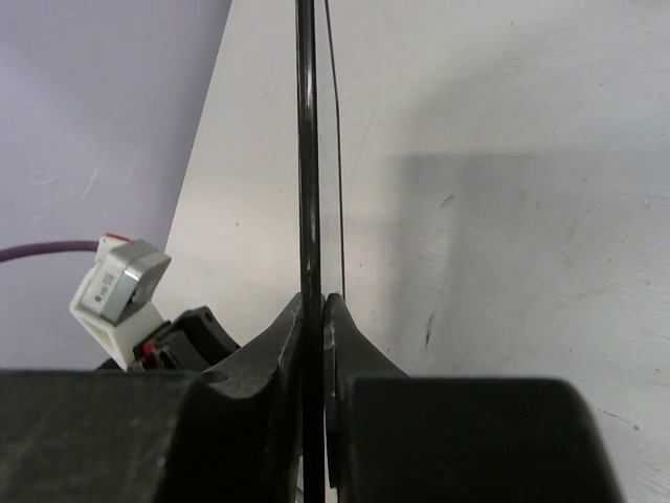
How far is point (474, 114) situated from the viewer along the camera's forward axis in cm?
34.9

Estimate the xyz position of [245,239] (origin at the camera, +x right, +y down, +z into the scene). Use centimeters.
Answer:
(-12.8, -2.6, 58.5)

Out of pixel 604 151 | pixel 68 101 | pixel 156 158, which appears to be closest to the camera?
pixel 604 151

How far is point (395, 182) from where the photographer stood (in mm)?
399

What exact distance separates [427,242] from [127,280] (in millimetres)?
238

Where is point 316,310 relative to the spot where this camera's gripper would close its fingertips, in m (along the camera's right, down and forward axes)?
(0.001, -0.002, -0.038)

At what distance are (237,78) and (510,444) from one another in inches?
30.60

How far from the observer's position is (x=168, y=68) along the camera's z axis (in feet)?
2.565

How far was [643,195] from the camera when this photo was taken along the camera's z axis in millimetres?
250

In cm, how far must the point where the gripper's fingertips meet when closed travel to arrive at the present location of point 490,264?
20.6

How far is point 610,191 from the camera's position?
26.3 centimetres

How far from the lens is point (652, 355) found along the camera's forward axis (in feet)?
0.760

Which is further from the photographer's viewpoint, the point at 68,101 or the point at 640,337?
the point at 68,101

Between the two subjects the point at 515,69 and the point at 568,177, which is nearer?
the point at 568,177

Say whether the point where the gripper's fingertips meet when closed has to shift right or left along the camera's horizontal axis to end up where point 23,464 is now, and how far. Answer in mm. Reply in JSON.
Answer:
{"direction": "left", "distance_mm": 17}

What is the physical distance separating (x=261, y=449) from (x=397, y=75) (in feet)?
1.408

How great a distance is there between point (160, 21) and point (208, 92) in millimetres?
149

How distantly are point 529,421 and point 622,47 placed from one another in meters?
0.339

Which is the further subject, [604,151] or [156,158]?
[156,158]

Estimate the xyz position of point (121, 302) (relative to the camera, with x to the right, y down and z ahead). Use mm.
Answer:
(-120, 25, 229)

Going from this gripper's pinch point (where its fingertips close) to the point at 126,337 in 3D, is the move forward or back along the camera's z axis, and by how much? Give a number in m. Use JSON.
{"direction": "forward", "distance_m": 0.089}

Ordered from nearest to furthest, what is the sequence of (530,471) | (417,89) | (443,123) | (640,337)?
(530,471) → (640,337) → (443,123) → (417,89)

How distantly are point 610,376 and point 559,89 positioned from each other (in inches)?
8.02

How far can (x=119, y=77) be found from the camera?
733 millimetres

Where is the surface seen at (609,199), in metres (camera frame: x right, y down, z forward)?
(0.178, -0.038, 0.262)

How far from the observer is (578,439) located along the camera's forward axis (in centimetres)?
3.2

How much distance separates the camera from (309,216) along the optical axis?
0.112 m
